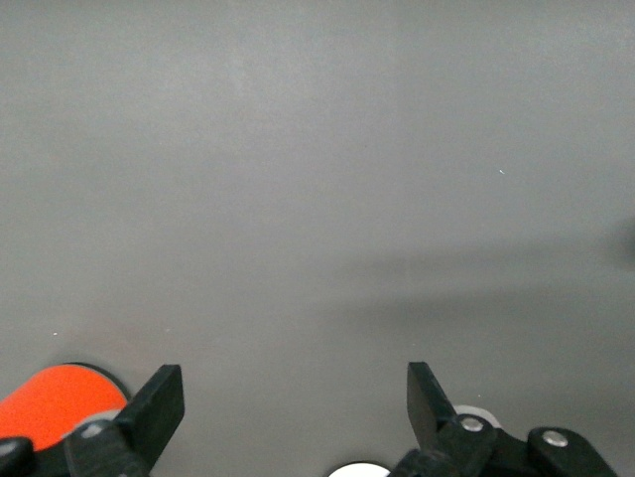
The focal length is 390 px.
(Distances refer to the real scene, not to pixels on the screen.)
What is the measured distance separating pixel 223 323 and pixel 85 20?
45.3cm

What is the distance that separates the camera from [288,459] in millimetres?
638

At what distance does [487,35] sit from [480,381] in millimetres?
492

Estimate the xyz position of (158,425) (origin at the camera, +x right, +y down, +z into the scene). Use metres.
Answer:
(-0.055, 0.062, 0.129)

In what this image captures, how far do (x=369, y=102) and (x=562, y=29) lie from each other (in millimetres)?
257

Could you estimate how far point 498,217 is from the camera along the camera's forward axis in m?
0.537

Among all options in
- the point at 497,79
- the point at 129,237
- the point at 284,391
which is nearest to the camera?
the point at 497,79

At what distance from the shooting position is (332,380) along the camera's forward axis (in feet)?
1.975

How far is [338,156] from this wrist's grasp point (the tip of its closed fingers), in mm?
407

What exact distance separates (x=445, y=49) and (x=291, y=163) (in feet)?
0.818

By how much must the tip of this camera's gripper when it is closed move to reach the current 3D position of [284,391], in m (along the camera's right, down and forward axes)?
(-0.047, 0.173, 0.445)

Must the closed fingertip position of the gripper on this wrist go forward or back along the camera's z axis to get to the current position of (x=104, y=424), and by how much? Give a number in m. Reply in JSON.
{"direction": "back", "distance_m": 0.058}

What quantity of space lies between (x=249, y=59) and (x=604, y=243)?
0.554 m

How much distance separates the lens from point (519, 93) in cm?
50.1

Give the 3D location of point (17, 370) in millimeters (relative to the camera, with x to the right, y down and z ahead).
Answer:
(-492, 207, 619)

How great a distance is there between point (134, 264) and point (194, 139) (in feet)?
0.684

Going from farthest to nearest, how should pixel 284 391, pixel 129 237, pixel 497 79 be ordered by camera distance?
pixel 284 391
pixel 129 237
pixel 497 79

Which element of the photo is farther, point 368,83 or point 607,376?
point 607,376

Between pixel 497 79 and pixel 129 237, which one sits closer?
pixel 497 79

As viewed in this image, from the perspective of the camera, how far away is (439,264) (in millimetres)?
555

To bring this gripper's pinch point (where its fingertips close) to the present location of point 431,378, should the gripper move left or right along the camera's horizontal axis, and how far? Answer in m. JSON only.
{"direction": "right", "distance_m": 0.049}

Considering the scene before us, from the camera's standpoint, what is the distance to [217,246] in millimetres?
561

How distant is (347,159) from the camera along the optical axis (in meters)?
0.527

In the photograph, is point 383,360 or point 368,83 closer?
point 368,83

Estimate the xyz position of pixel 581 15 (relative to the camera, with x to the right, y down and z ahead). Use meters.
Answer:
(0.328, -0.285, 0.479)

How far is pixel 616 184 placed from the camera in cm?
52.2

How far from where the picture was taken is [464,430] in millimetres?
102
